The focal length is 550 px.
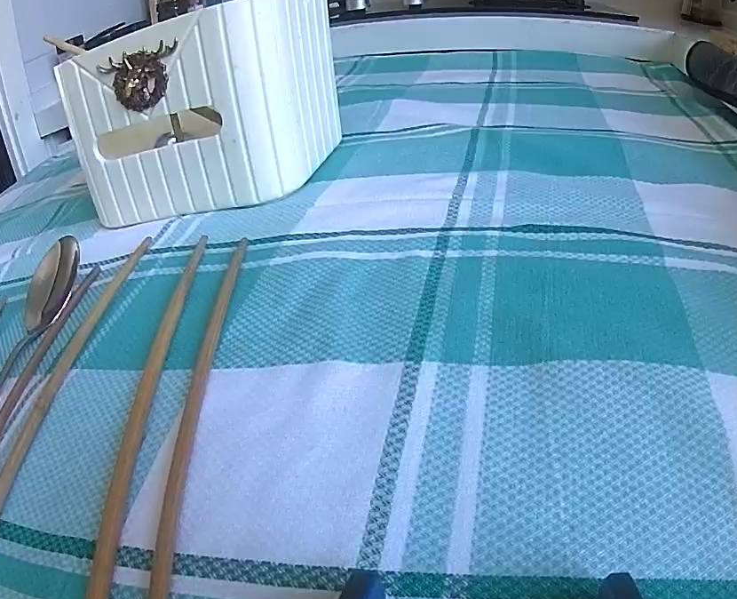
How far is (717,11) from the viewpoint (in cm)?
85.9

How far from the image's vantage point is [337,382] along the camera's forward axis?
180 millimetres

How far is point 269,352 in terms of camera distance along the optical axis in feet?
0.663

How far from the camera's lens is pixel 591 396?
15.5 centimetres

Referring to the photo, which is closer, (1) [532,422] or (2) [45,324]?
(1) [532,422]

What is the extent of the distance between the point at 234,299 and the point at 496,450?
0.139 meters

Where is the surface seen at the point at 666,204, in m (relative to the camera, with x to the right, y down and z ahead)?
(0.153, -0.058, 0.259)

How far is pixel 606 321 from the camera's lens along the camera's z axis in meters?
0.184

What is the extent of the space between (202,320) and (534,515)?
0.160m

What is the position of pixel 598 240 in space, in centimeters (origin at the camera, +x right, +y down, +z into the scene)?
(10.2, -3.0, 23.4)

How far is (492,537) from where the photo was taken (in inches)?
4.84

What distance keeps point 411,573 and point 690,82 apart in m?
0.628

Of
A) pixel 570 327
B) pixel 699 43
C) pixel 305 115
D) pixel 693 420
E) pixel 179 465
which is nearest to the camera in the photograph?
pixel 693 420

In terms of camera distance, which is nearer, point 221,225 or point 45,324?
point 45,324

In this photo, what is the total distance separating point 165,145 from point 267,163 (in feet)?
0.222

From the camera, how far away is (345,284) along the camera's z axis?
9.02 inches

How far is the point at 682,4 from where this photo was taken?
38.50 inches
